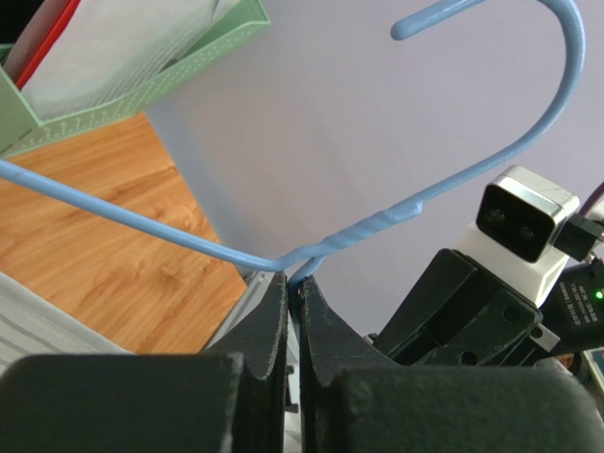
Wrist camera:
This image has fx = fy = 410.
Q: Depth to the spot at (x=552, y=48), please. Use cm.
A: Roughly 54 centimetres
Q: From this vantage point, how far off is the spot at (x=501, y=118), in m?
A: Roughly 0.59 metres
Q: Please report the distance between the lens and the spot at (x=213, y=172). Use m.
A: Roughly 0.73 metres
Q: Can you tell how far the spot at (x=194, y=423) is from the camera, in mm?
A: Roughly 30 millimetres
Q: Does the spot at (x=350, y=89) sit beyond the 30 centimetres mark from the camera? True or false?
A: True
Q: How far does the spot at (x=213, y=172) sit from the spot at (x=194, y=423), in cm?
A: Roughly 73 centimetres
